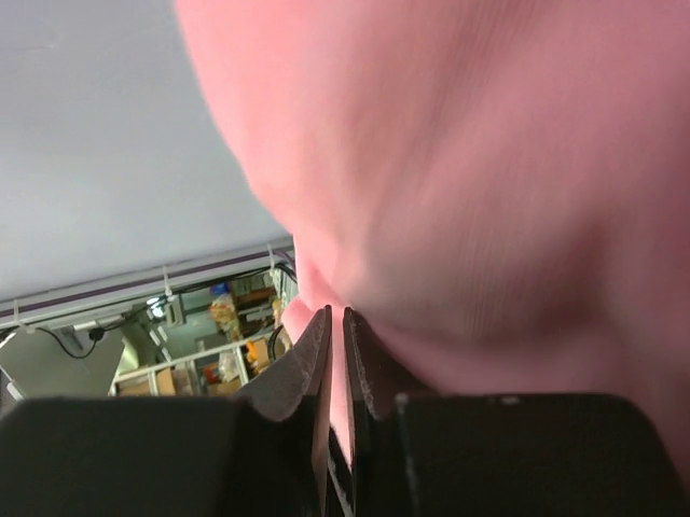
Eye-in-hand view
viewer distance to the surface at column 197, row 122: 38 cm.
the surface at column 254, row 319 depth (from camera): 464 cm.
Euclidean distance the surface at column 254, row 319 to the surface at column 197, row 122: 441 cm.
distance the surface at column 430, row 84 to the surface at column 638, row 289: 6 cm.
